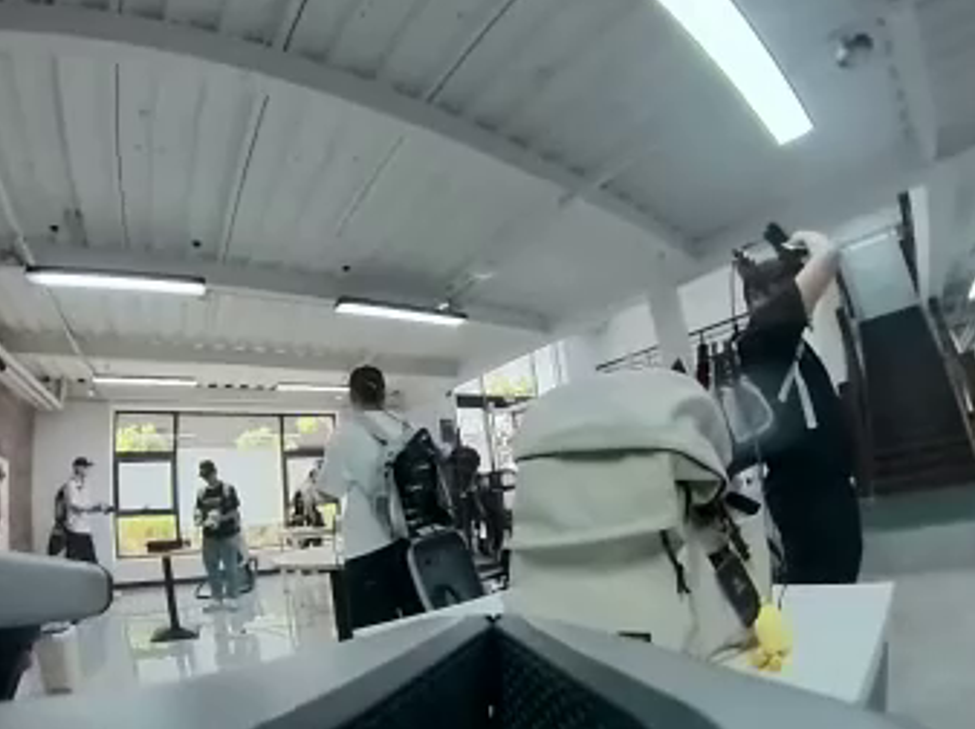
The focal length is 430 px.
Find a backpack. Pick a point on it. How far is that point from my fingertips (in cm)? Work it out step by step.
Where the fingertips would meet: at (472, 607), depth ≈ 10.7 cm
Backpack: at (629, 542), depth ≈ 50.8 cm
Forward = object depth - fingertip depth = 50.8 - 10.7 = 40.1 cm
Right of the fingertips ≈ 16.7 cm
Down from the fingertips ≈ 11.8 cm
Distance = √(forward² + right² + down²) = √(40.1² + 16.7² + 11.8²) = 45.0 cm
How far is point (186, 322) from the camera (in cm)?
368.0
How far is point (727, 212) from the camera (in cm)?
318.2
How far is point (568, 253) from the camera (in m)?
3.532
